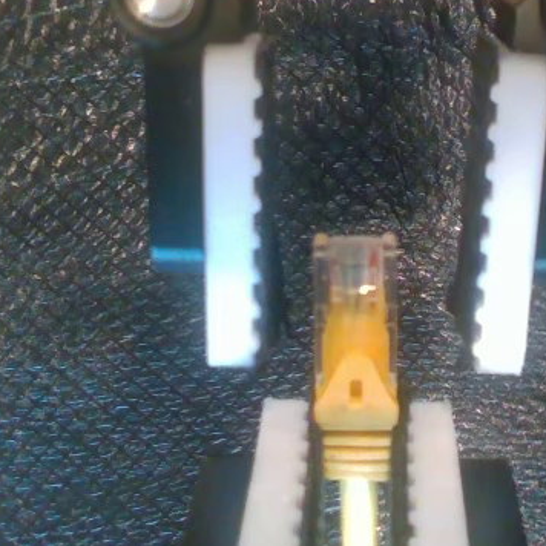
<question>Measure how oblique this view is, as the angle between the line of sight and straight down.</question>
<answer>~5°.</answer>
